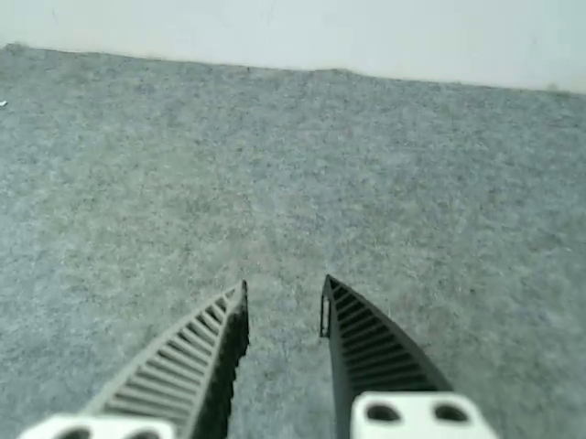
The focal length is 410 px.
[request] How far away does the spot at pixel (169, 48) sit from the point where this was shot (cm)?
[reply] 41.3 centimetres
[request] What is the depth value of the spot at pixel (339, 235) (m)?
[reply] 0.264 metres
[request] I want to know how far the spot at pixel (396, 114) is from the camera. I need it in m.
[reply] 0.345 metres
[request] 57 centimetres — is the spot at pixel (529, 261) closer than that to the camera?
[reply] yes
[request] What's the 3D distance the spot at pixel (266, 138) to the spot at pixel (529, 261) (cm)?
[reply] 20.3 centimetres
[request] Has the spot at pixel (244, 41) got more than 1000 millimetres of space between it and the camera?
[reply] no
